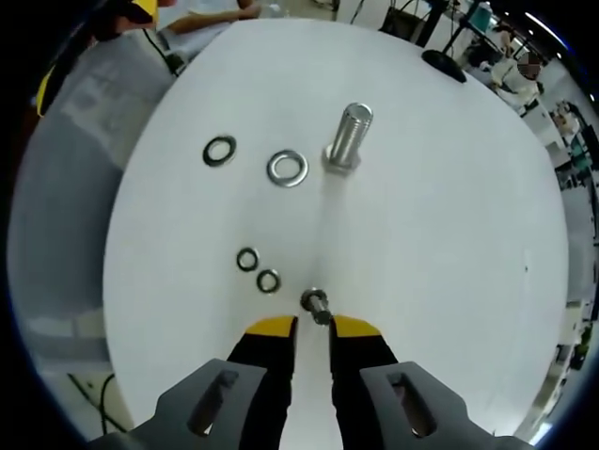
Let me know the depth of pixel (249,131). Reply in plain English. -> Maybe 17.5 centimetres.
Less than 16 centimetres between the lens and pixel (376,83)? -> no
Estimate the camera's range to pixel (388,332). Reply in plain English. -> Roughly 14.0 centimetres from the viewpoint.
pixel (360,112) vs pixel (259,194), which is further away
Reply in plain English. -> Pixel (259,194) lies farther out.
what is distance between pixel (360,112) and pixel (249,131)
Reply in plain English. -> Looks like 11.4 centimetres.
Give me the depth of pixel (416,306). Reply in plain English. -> Close to 14.4 centimetres.
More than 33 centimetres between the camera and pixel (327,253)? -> no
